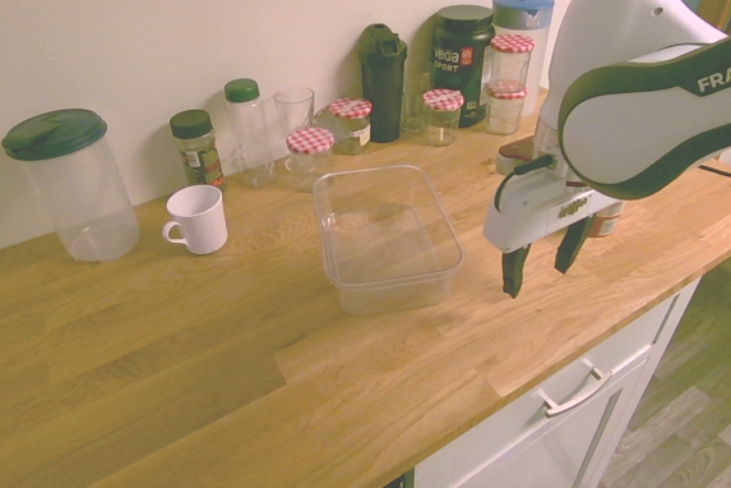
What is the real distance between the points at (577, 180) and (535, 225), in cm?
6.2
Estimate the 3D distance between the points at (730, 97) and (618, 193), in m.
0.099
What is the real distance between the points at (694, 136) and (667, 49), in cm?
12.6
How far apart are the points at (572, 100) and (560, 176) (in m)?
0.138
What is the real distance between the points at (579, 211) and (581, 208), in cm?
0.3
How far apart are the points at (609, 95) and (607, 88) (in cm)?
0.5
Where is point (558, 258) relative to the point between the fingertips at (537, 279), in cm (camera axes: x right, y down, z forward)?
3.2, -2.4, 1.4
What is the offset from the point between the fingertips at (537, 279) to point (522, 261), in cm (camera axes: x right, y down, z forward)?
-4.2, -2.9, -6.7
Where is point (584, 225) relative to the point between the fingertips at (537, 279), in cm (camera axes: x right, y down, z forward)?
4.3, -6.9, -3.5
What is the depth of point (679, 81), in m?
0.318
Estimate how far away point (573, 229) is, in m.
0.615
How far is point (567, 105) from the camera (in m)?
0.395
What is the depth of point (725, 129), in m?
0.308
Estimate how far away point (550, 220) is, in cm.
54.2
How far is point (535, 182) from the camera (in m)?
0.504
